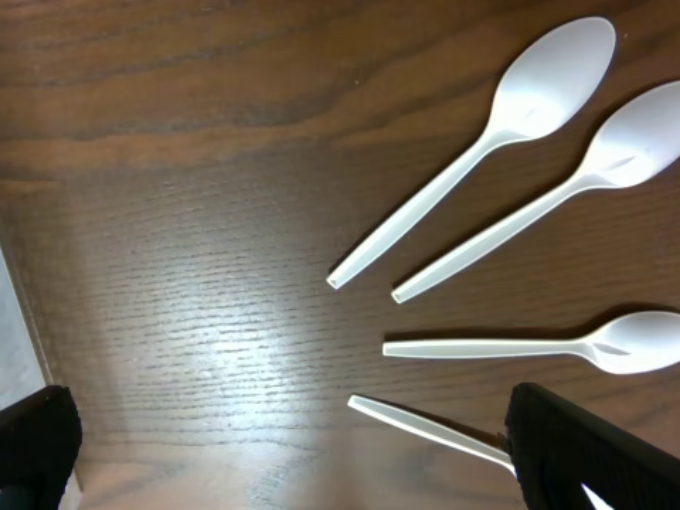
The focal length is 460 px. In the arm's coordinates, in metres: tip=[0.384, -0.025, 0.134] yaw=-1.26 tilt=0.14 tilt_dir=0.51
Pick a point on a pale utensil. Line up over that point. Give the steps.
Pale utensil: at (650, 339)
Where the gripper would land: (293, 240)
Error right in the picture ≈ 0.187 m
Error up in the picture ≈ -0.050 m
Picture right, in the arm's axes = (cos(yaw), sin(yaw)) = (cos(-1.26), sin(-1.26)) = (0.306, -0.952)
Picture up, in the arm's axes = (-sin(yaw), cos(yaw)) = (0.952, 0.306)
Move = error right * picture right + error up * picture up = 0.187 * (0.306, -0.952) + (-0.050) * (0.952, 0.306) = (0.010, -0.193) m
Target = tip + move = (0.384, -0.025) + (0.010, -0.193) = (0.394, -0.218) m
Length of the move = sqrt(0.010^2 + (-0.193)^2) = 0.193 m
Already lined up (within 0.02 m)? 0.193 >= 0.02, so no
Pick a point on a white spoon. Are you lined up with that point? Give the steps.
White spoon: at (550, 80)
Where the gripper would land: (293, 240)
Error right in the picture ≈ 0.113 m
Error up in the picture ≈ 0.076 m
Picture right, in the arm's axes = (cos(yaw), sin(yaw)) = (cos(-1.26), sin(-1.26)) = (0.306, -0.952)
Picture up, in the arm's axes = (-sin(yaw), cos(yaw)) = (0.952, 0.306)
Move = error right * picture right + error up * picture up = 0.113 * (0.306, -0.952) + 0.076 * (0.952, 0.306) = (0.107, -0.084) m
Target = tip + move = (0.384, -0.025) + (0.107, -0.084) = (0.491, -0.109) m
Length of the move = sqrt(0.107^2 + (-0.084)^2) = 0.136 m
Lined up (within 0.02 m)? 0.136 >= 0.02, so no
